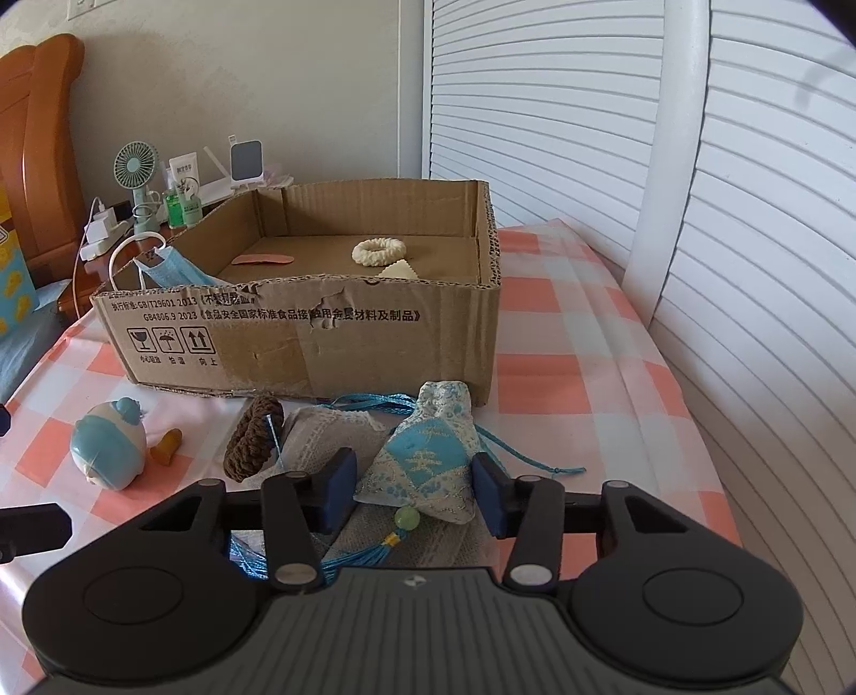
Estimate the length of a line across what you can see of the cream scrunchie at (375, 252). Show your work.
Physical span ≈ 4.7 cm
Opposite edges: (352, 252), (405, 252)
Apparent span = 405 - 352 = 53 px
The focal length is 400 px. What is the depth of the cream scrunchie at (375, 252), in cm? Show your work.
Depth = focal length · physical span / apparent span = 400 · 4.7 / 53 = 35.5 cm
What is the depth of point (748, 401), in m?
0.236
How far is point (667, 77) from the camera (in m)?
0.217
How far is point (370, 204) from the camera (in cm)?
38.9
